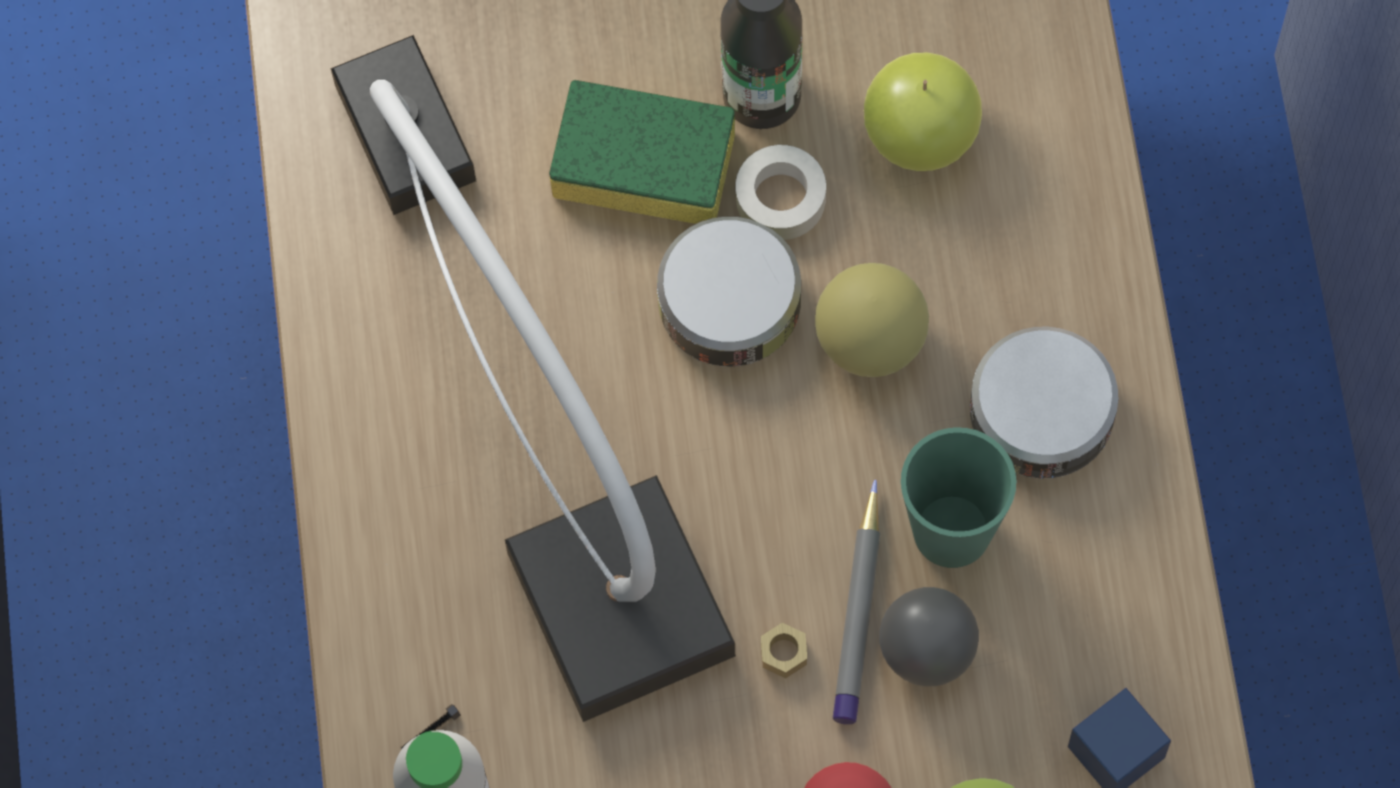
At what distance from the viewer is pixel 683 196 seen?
2.315m

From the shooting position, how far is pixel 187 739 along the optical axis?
2.892 m

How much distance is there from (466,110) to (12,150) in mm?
793

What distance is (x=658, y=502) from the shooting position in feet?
7.389

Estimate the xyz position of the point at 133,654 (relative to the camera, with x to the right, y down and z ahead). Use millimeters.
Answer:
(-423, 194, 2916)

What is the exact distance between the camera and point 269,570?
2.937 metres

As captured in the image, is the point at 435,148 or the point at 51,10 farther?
the point at 51,10

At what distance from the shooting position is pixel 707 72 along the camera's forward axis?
7.811 ft

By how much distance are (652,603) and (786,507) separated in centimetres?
10.7

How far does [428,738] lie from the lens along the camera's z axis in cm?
212.0

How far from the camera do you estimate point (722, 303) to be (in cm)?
229.0

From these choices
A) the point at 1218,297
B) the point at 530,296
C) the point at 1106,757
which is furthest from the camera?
the point at 1218,297

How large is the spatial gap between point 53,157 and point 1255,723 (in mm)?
1027

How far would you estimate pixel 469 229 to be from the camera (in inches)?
86.53

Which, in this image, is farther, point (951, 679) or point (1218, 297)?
point (1218, 297)

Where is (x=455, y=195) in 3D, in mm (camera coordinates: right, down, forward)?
(-138, -112, 2209)

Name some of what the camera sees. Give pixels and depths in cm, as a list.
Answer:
- can [729,291]: 229.3 cm
- block [1119,742]: 218.8 cm

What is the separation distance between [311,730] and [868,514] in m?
0.756
